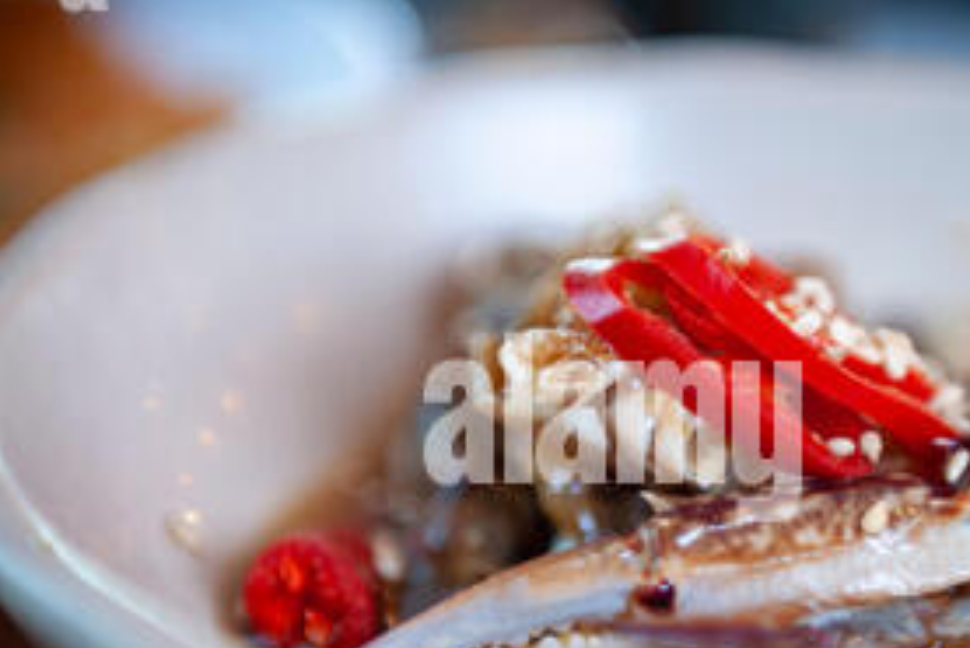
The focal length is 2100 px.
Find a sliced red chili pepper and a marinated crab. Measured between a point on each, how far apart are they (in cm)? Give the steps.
Sliced red chili pepper: pixel (796, 348), depth ≈ 18.7 cm
Marinated crab: pixel (803, 555), depth ≈ 18.0 cm
Offset across the image ≈ 1.8 cm
Depth offset = 18.7 - 18.0 = 0.7 cm
Distance = √(offset across the image² + depth offset²) = √(1.8² + 0.7²) = 1.9 cm
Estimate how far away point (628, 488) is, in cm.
19.5
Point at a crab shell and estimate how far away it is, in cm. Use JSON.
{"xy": [747, 572], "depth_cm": 17.9}
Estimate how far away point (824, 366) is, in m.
0.187
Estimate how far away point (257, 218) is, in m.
0.242
